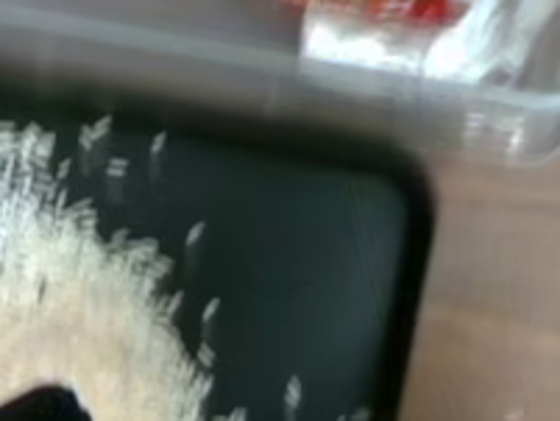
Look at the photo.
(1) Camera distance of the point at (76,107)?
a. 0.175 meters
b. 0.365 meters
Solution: b
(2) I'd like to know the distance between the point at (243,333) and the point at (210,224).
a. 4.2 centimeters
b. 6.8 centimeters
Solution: a
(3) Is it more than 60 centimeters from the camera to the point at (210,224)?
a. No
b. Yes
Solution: a
